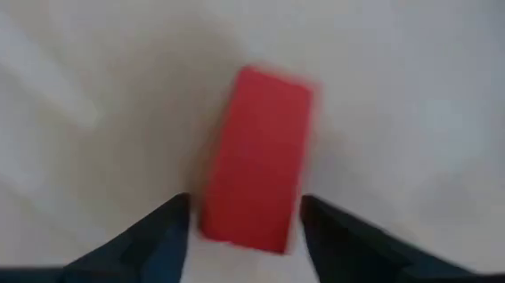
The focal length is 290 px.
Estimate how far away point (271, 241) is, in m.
0.093
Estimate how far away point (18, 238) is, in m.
0.107
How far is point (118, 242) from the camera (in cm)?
6.7
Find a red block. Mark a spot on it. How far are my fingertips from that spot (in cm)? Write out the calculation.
Where the fingertips would meet: at (246, 207), depth ≈ 10.9 cm
Red block: at (252, 190), depth ≈ 9.3 cm
Forward = object depth − fingertip depth = 9.3 − 10.9 = -1.6 cm
Right of the fingertips ≈ 0.0 cm
Down from the fingertips ≈ -0.8 cm
Total distance = √(forward² + right² + down²) = √((-1.6)² + 0.0² + (-0.8)²) = 1.8 cm
